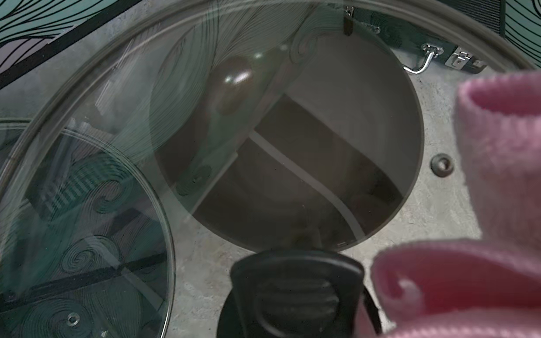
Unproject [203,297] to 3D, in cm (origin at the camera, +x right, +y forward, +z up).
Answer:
(-7.7, 34.3, -14.2)

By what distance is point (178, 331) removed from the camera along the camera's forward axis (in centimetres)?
32.9

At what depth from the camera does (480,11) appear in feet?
1.45

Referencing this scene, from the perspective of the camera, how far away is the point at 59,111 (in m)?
0.17

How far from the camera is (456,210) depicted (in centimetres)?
39.0

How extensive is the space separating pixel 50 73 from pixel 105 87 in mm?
343

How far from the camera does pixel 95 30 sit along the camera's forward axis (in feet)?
1.54

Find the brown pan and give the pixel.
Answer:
[294, 154]

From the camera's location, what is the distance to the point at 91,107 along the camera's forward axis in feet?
0.58

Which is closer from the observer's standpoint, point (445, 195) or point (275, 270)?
point (275, 270)

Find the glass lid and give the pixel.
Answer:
[102, 164]

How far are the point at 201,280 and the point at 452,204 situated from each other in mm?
352

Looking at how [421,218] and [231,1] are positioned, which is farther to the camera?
[421,218]

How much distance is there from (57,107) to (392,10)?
0.605 ft

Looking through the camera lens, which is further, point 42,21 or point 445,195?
point 42,21

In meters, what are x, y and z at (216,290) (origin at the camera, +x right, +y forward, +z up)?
(-0.062, 0.346, -0.136)

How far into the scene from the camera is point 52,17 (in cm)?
46.8

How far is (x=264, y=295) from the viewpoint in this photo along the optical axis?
0.263ft
